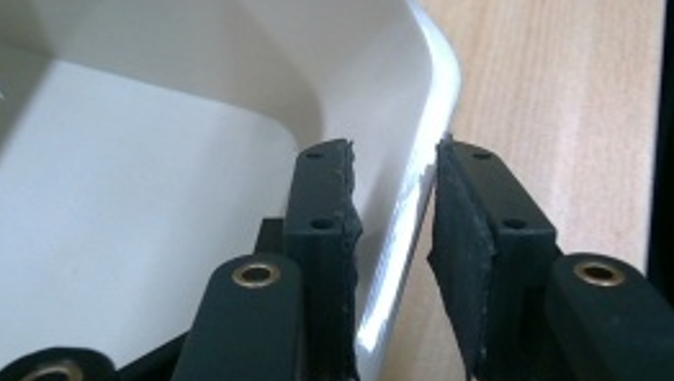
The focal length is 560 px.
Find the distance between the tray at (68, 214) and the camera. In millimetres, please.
170 millimetres
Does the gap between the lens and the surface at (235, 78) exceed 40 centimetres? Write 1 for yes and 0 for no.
0
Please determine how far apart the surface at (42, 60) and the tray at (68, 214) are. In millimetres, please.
58 millimetres
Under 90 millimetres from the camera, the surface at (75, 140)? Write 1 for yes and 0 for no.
0
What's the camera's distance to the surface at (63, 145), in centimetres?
17.9 centimetres
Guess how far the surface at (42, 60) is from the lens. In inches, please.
7.5 inches
